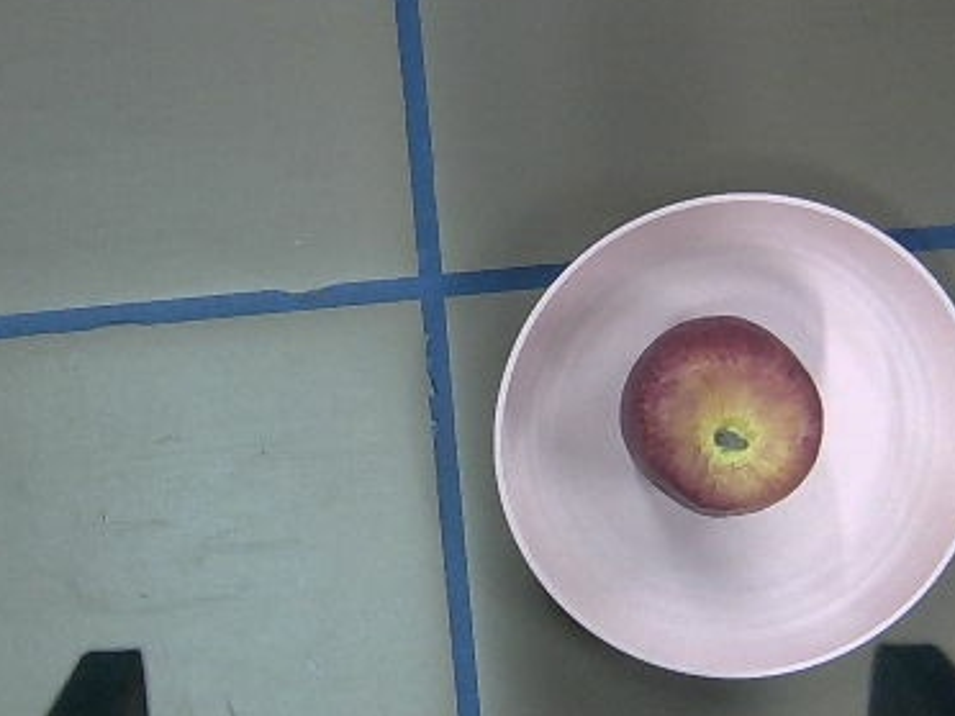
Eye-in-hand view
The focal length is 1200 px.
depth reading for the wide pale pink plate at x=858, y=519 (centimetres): 51
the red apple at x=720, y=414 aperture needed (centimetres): 7
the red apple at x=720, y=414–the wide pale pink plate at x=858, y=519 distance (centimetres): 11
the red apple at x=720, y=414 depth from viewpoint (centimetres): 44
